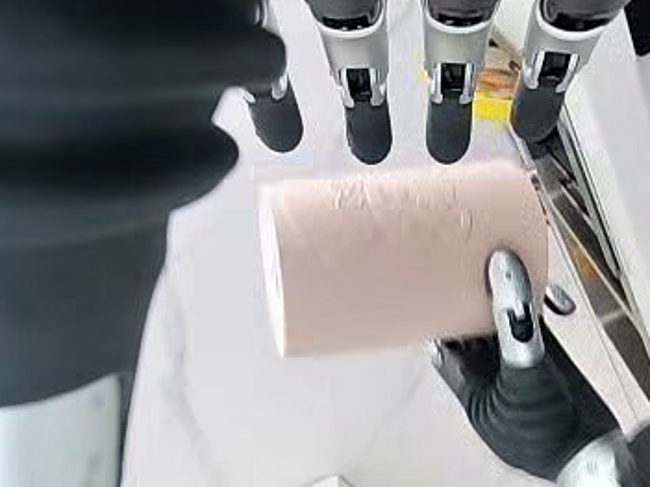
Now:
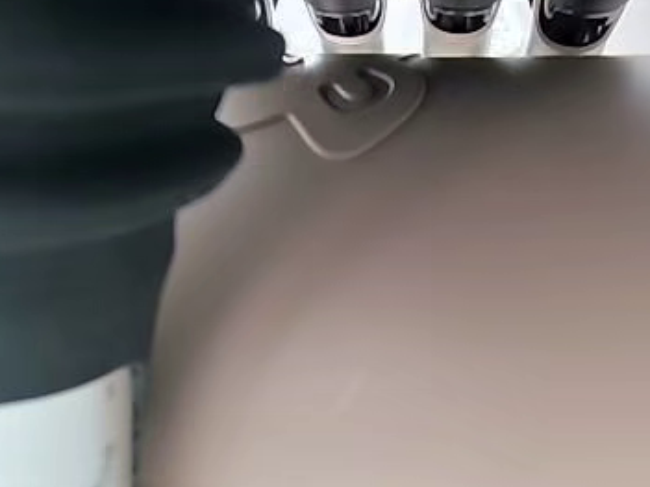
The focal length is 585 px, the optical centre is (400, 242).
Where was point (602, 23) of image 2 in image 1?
on the gripper
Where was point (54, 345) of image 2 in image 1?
on the gripper
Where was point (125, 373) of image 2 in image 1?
on the gripper
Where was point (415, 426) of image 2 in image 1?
out of view
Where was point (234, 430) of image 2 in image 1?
out of view
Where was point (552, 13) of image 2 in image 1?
on the gripper
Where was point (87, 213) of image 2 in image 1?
on the gripper
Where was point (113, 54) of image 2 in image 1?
on the gripper
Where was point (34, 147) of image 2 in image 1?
on the gripper
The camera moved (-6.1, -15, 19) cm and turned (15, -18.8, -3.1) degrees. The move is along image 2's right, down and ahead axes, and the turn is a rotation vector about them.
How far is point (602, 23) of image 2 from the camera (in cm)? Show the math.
Match in image 1: it moves with the camera, so can't triangulate
Estimated depth ≈ 10.6 cm
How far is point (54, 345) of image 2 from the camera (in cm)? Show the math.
Match in image 1: it moves with the camera, so can't triangulate
Estimated depth ≈ 6.1 cm
